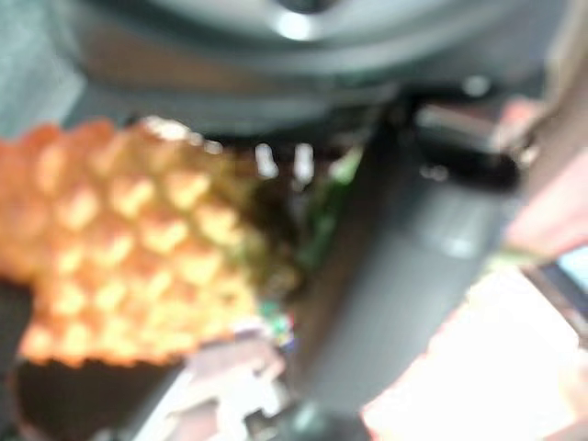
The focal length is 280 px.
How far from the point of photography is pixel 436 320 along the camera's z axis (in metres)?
0.06

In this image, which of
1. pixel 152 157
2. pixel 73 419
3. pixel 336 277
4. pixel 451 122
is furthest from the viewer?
pixel 73 419

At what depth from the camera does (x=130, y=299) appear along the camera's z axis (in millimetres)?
96

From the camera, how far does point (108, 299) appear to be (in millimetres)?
95

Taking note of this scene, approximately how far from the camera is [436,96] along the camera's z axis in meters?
0.05

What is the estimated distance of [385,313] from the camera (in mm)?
63

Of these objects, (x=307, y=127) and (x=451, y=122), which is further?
(x=307, y=127)

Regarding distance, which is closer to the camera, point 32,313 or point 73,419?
point 32,313

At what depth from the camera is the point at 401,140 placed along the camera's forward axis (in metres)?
0.05

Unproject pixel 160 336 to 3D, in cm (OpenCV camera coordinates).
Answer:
(-5.6, 4.0, 10.7)

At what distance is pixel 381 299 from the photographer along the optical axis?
0.06 meters

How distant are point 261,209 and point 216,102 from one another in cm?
4.7

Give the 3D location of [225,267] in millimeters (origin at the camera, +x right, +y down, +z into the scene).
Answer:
(-29, 13, 98)

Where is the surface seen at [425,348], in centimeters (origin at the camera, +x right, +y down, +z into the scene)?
(3.2, 3.1, 7.4)

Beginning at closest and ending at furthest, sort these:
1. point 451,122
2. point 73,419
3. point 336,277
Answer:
point 451,122
point 336,277
point 73,419

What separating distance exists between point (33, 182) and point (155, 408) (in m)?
0.13

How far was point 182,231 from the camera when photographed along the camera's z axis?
0.09 metres

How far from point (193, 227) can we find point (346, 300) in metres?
0.06

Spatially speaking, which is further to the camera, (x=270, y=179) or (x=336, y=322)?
(x=270, y=179)

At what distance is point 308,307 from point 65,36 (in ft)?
0.24

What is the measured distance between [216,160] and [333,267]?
60mm

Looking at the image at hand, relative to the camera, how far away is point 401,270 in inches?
2.10

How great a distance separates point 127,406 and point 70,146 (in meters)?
0.14
